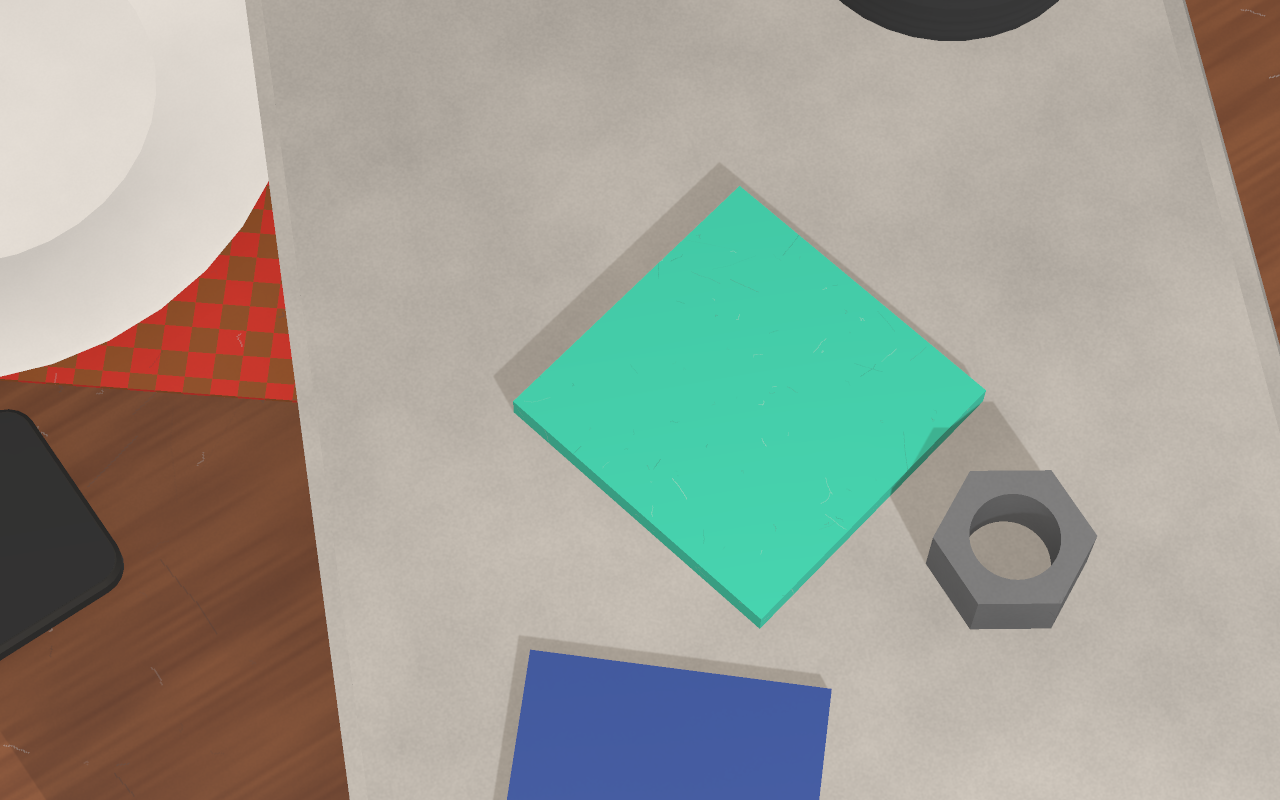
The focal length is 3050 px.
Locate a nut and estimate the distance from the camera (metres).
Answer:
(1028, 509), 0.696 metres

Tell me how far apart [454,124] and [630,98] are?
0.044 metres

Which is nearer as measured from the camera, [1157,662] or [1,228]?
[1157,662]

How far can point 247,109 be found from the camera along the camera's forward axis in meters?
1.030

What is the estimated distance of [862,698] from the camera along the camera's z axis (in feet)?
2.255

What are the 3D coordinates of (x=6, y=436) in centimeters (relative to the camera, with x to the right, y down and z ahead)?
(-20.5, 1.2, 98.8)

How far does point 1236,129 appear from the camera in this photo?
104.8 cm

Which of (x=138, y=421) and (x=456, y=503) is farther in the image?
(x=138, y=421)

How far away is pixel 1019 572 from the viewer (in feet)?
2.297

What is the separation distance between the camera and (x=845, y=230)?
2.411 ft

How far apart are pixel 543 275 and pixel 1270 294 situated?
376 millimetres

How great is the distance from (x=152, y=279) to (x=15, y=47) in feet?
0.355

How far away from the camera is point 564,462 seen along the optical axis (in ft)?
2.328

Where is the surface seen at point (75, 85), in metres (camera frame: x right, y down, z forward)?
(-0.193, -0.107, 1.043)

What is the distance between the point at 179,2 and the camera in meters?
1.051

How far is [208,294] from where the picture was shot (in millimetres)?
1017

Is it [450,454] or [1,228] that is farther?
[1,228]

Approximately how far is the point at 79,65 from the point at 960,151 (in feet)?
1.342
